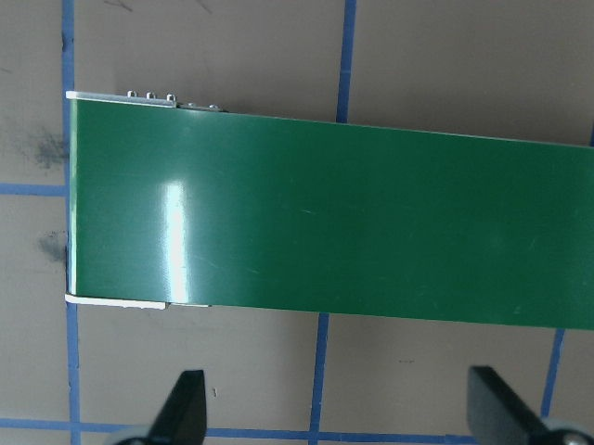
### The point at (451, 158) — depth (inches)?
around 13.2 inches

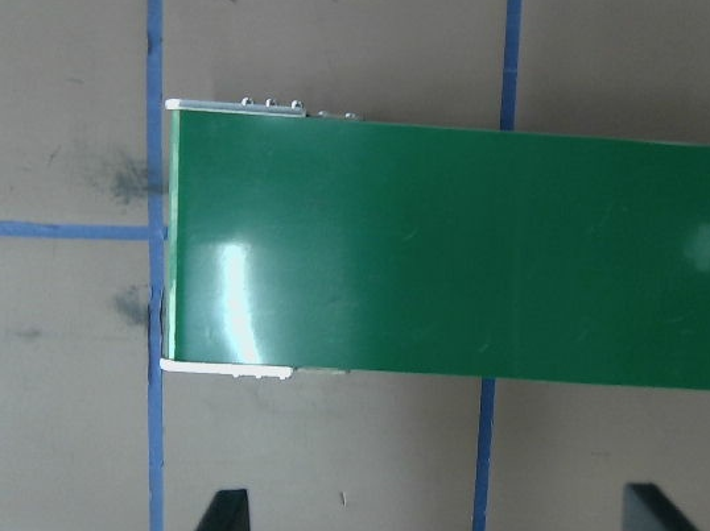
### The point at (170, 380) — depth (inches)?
around 17.7 inches

